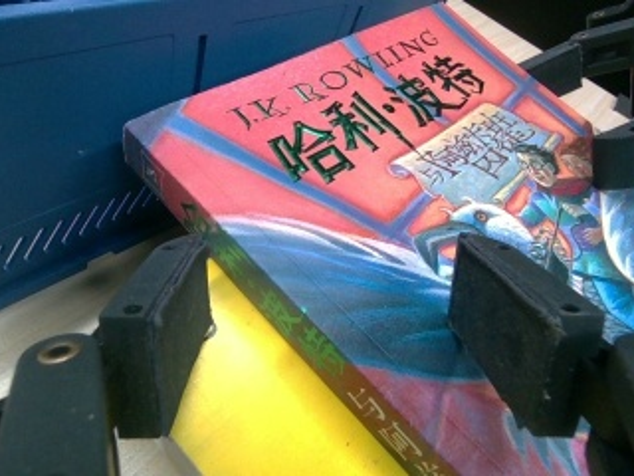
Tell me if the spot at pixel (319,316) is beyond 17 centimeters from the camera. no
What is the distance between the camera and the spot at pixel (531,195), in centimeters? 14.4 centimeters or so.
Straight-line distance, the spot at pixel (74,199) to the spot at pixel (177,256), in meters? roughly 0.077 meters
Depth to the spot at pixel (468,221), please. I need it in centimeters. I'd say 12.2 centimeters.
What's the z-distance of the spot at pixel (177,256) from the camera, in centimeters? About 8.3 centimeters.
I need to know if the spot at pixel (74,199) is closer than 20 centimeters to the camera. yes
